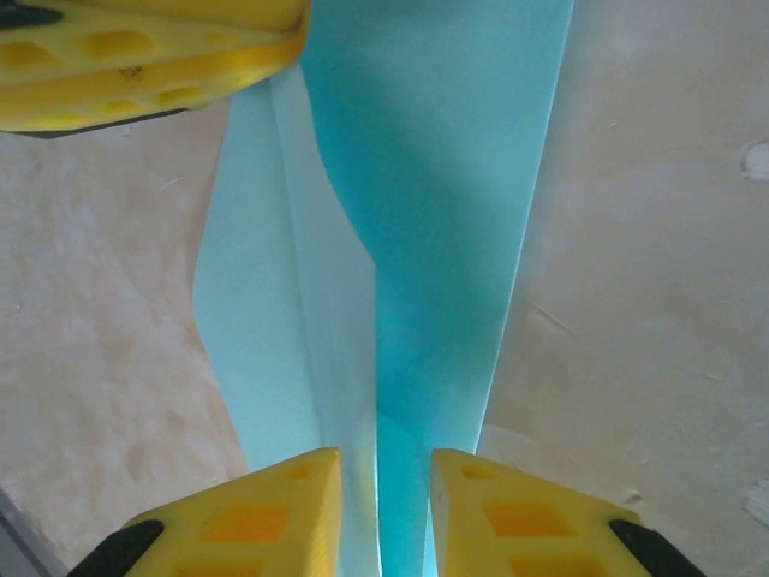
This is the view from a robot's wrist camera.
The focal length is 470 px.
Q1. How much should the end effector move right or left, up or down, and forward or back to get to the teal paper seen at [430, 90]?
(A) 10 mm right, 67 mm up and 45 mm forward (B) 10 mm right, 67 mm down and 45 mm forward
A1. A

